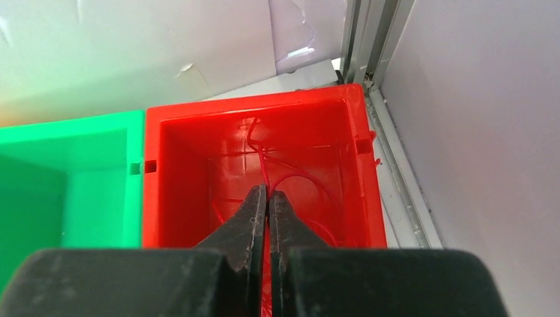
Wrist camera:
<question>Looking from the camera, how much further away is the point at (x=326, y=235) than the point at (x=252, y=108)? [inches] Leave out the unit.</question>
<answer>1.9</answer>
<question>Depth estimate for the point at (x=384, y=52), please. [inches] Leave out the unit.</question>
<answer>9.5</answer>
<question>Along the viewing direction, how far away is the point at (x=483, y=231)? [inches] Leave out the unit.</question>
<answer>7.5</answer>
